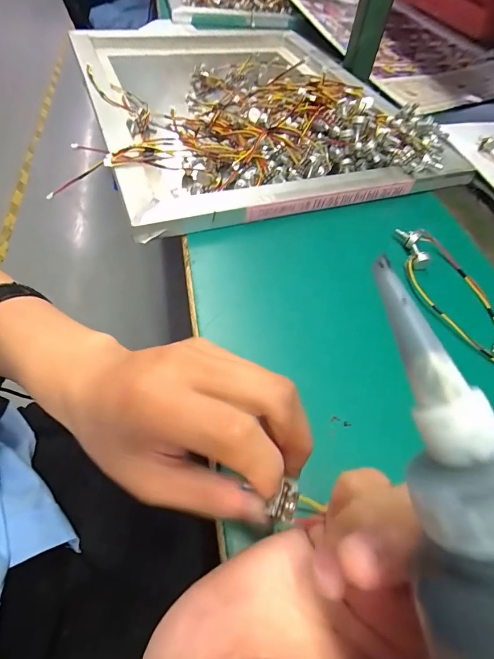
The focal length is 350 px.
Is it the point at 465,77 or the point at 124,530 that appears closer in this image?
the point at 124,530

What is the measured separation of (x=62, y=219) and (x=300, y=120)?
1.67 meters

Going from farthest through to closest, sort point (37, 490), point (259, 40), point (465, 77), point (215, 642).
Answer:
point (465, 77), point (259, 40), point (37, 490), point (215, 642)

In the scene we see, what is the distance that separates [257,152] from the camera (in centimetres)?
38.8

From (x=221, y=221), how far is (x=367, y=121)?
0.22 metres

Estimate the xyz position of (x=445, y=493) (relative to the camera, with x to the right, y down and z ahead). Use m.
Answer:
(0.038, 0.031, 0.067)

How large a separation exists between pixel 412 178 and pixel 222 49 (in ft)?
1.56

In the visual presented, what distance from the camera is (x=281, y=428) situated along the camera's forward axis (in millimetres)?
151

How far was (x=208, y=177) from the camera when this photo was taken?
37.0cm

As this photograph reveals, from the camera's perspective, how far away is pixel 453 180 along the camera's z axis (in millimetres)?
427

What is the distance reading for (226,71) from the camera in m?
0.55

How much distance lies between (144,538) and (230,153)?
0.40m

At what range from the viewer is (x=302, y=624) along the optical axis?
119 millimetres

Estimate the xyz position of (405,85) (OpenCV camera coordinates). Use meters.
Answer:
(0.295, -0.456, 0.651)

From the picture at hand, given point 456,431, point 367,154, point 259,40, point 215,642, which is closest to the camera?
point 456,431

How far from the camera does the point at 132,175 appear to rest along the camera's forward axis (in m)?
0.35

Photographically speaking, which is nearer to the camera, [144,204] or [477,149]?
[144,204]

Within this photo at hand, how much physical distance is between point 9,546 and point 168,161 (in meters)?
0.37

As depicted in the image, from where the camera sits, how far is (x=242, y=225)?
35.4cm

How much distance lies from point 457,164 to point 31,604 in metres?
0.63

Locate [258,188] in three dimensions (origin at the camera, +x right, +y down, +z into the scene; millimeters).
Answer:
(12, -145, 360)

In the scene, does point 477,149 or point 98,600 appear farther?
point 477,149

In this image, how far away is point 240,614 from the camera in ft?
0.38
